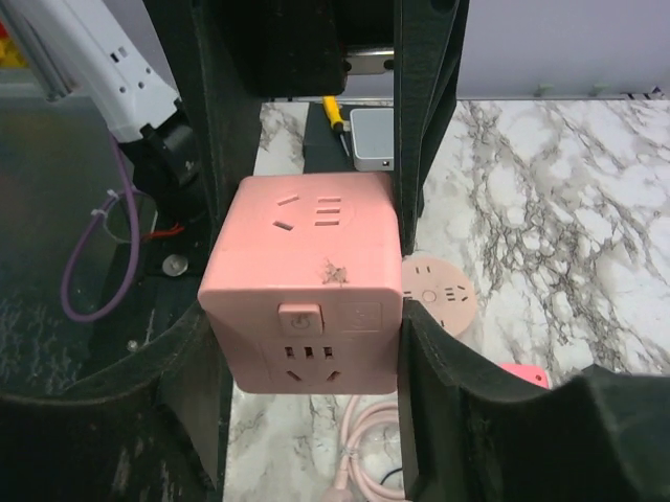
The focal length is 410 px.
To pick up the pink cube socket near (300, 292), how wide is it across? I'd estimate 5.6 centimetres.
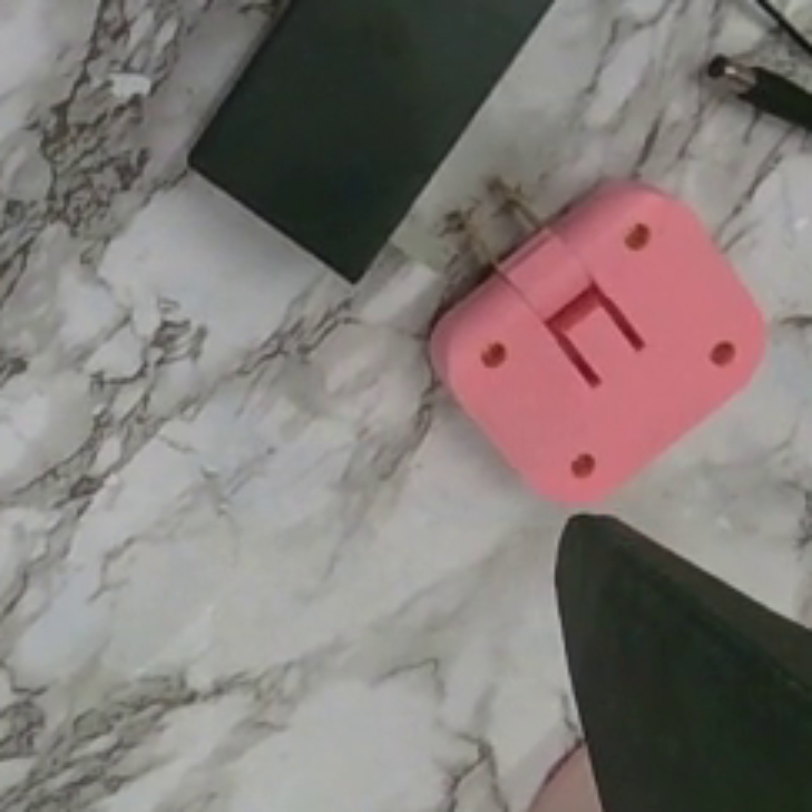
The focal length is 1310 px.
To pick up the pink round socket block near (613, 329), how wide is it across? I'd estimate 6.4 centimetres.
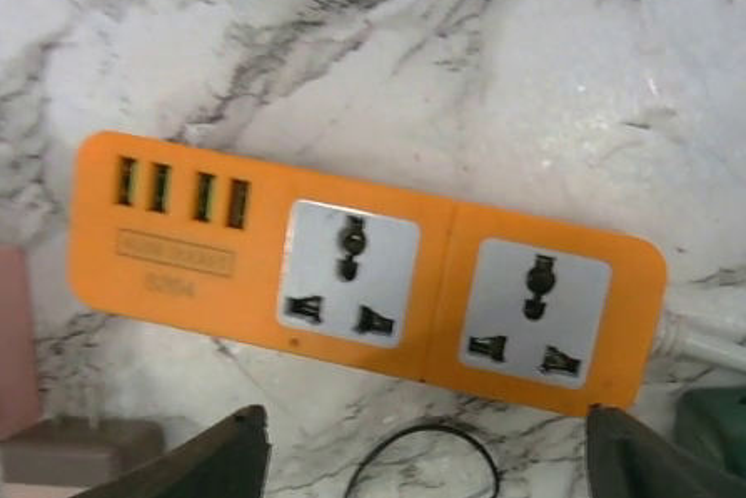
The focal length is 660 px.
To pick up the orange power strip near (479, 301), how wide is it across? I'd estimate 4.8 centimetres.
